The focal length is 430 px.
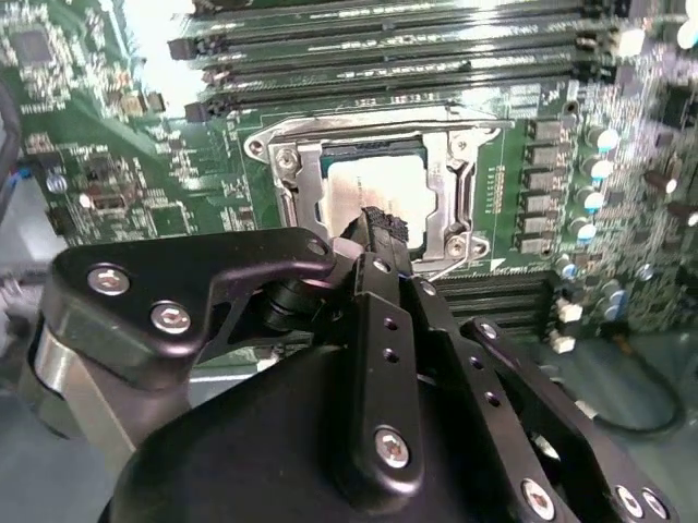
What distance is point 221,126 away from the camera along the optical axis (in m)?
0.17

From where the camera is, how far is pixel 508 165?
0.593ft

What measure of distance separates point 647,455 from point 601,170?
119 millimetres

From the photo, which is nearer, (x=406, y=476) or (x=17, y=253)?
(x=406, y=476)

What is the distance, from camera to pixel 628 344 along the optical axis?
0.22m

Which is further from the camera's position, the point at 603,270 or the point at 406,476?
the point at 603,270

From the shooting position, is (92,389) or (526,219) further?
(526,219)

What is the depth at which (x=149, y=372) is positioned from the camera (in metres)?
0.07

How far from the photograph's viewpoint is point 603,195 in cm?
18.9

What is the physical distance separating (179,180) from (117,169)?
0.03 metres

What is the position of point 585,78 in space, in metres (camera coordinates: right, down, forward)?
(0.087, -0.066, 0.156)

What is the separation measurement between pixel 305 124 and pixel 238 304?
98 mm

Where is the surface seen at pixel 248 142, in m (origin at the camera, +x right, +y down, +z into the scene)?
(-0.040, -0.047, 0.174)

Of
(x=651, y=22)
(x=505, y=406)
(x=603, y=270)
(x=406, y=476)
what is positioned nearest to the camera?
(x=406, y=476)

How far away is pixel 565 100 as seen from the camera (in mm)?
168

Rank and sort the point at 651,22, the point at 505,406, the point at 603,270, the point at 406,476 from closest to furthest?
the point at 406,476 → the point at 505,406 → the point at 651,22 → the point at 603,270

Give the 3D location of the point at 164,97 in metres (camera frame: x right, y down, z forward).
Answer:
(-0.070, -0.063, 0.166)

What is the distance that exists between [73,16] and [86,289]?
5.40 inches

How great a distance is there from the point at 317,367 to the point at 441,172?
119 millimetres

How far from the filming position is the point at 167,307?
70 mm

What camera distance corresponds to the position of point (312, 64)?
0.16 meters

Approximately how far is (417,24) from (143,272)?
13.0 centimetres

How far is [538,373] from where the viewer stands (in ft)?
0.36
